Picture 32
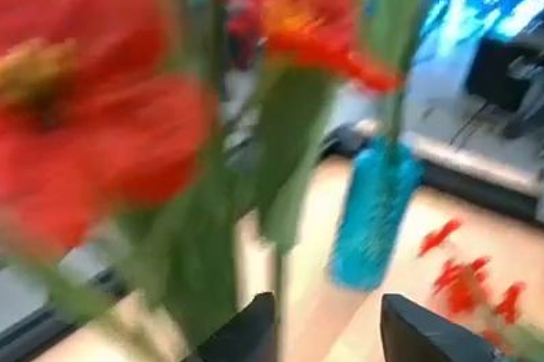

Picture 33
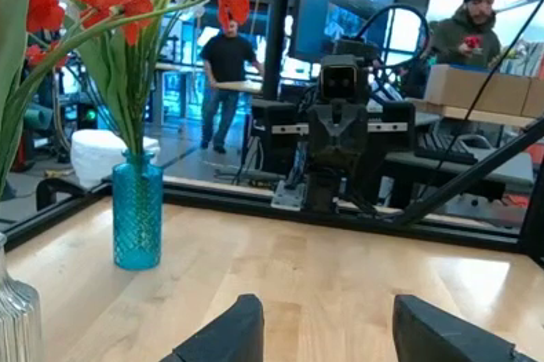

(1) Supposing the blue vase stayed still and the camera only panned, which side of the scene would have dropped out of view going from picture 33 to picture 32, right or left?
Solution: right
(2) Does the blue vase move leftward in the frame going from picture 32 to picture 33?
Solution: yes
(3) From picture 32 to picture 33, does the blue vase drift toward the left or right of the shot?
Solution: left
